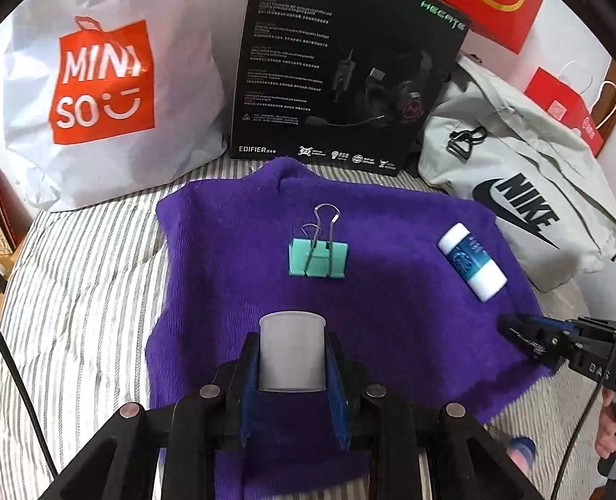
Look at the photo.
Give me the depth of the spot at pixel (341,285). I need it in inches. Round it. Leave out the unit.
8
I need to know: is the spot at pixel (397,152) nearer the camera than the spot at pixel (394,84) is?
No
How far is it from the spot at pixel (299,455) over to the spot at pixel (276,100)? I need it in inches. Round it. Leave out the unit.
11
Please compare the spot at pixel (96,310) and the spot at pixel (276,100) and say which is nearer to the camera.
spot at pixel (96,310)
